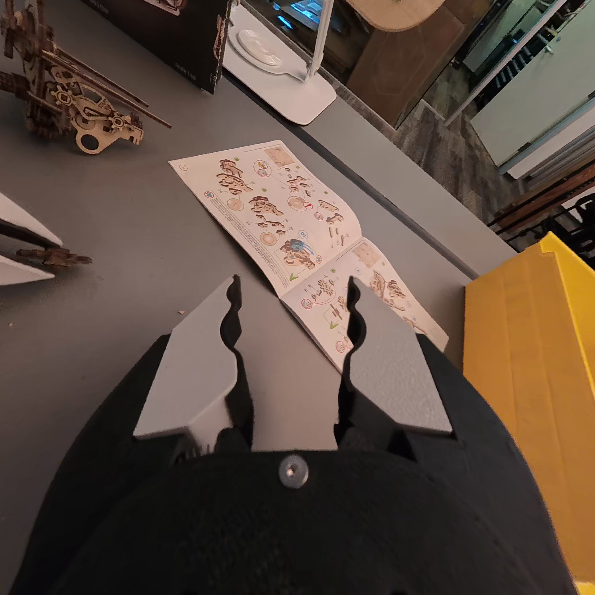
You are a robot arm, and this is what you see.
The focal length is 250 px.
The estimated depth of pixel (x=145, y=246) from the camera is 17.9 cm.
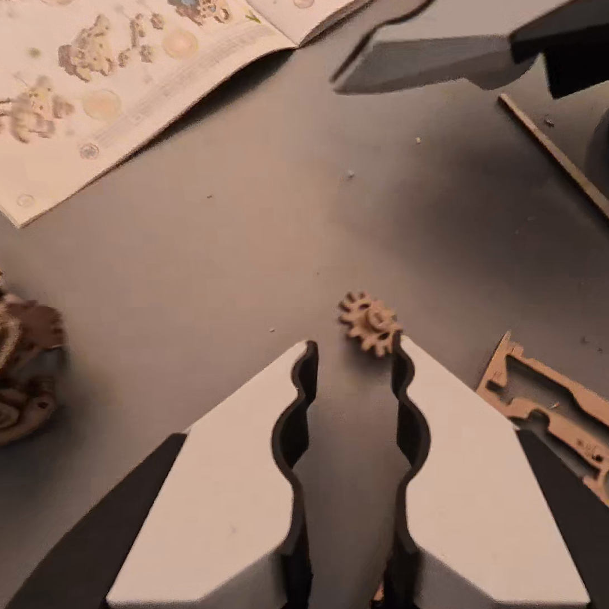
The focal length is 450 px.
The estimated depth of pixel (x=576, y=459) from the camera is 16.2 cm.
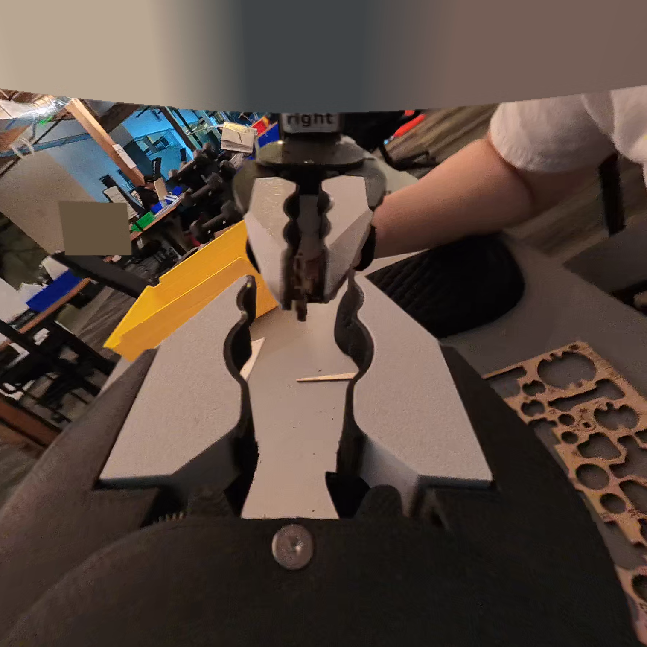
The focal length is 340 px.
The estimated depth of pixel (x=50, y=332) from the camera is 208.8 cm.
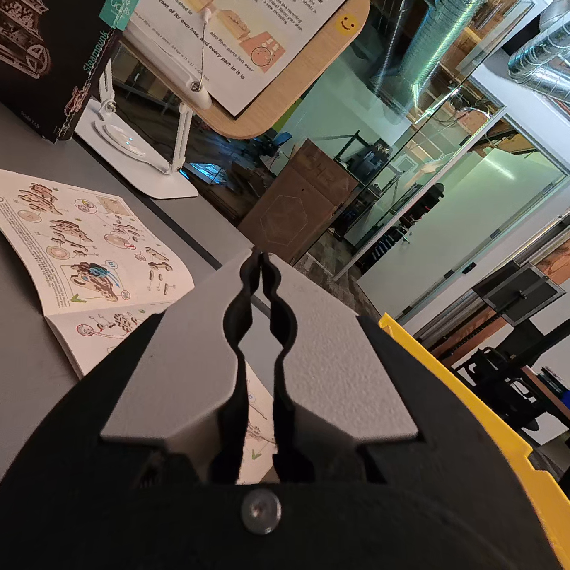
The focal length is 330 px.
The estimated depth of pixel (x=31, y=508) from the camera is 5.2 cm.
